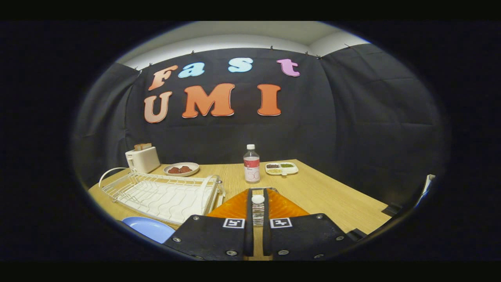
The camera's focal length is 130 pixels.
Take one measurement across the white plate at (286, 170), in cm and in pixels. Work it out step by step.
Physical size ≈ 16.0 cm
Opposite edges: (265, 168), (298, 168)
Size in the image = 298 − 265 = 33 px
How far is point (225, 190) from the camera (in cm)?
41.6
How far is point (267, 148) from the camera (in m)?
0.790
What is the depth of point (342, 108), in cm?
73.6
